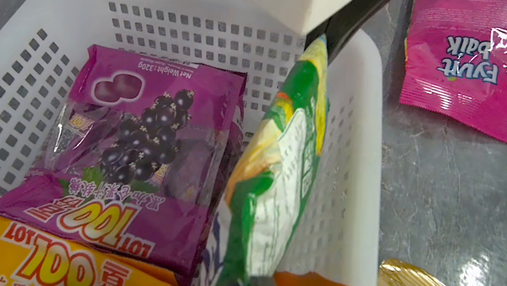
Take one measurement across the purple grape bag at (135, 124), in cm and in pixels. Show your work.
True span ≈ 12.7 cm
Opposite edges: (91, 244), (160, 59)
Apparent span = √((160 - 91)² + (244 - 59)²) = 197 px
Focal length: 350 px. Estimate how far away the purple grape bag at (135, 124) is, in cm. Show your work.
Distance = focal length × true span / apparent span = 350 × 12.7 / 197 = 22.6 cm
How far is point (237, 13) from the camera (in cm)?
25.9
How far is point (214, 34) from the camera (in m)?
0.274
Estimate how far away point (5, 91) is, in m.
0.248
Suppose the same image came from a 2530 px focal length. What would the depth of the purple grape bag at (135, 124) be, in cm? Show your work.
Distance = focal length × true span / apparent span = 2530 × 12.7 / 197 = 163.1 cm
